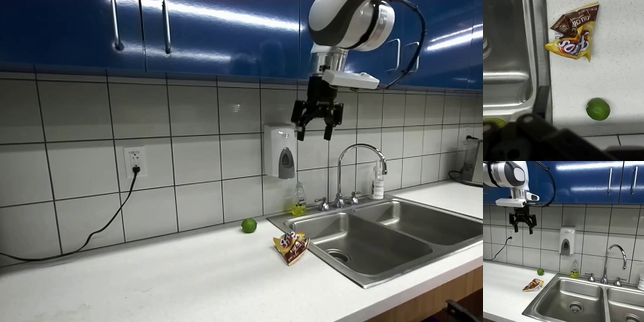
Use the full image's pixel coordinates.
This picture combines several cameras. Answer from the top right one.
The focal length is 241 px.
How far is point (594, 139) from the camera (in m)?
0.734
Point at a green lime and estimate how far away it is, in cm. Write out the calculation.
Position in the image: (598, 109)
Edges: (585, 109), (610, 109)
Span in the image = 610 - 585 = 25 px
Actual span ~ 6.7 cm
Distance = focal length * actual span / span in the image = 241 * 6.7 / 25 = 64.6 cm
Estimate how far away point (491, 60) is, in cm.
72.8
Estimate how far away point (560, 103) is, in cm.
65.9
